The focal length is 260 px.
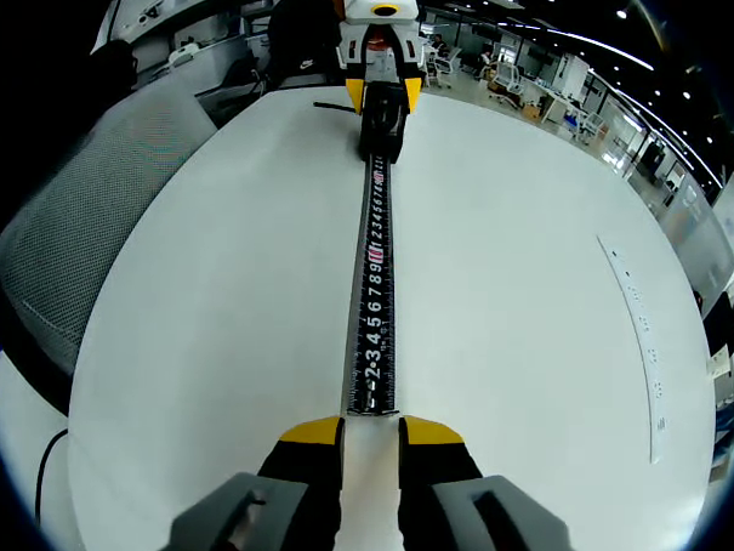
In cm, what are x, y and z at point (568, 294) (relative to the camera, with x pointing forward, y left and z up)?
(18.5, -18.7, -1.5)

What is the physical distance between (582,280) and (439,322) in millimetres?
180

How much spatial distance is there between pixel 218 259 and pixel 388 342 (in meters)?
0.14

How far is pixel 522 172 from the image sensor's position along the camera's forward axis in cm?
29.2

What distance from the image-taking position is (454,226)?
0.704 feet

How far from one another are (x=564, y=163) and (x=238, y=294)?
1.866 feet

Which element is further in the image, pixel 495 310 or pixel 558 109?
pixel 558 109

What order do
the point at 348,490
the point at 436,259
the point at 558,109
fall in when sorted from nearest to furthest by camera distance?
1. the point at 348,490
2. the point at 436,259
3. the point at 558,109

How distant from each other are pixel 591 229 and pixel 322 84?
3.459ft

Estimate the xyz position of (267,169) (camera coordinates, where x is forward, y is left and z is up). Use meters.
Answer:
(0.248, 0.108, 0.117)

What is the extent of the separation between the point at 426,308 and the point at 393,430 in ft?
0.27

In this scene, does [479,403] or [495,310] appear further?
[495,310]

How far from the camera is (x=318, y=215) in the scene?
209mm

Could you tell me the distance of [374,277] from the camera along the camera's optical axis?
6.68 inches

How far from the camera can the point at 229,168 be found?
25.1cm

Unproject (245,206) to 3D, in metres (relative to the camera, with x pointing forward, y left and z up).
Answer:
(0.213, 0.112, 0.065)

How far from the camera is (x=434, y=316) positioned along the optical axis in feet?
0.54

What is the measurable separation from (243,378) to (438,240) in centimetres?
17.5

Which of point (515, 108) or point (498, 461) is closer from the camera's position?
point (498, 461)

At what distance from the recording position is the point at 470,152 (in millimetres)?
301

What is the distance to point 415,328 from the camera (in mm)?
160

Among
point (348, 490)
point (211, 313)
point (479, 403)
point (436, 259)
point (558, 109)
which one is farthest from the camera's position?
point (558, 109)

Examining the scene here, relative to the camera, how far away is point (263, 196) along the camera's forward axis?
222 mm
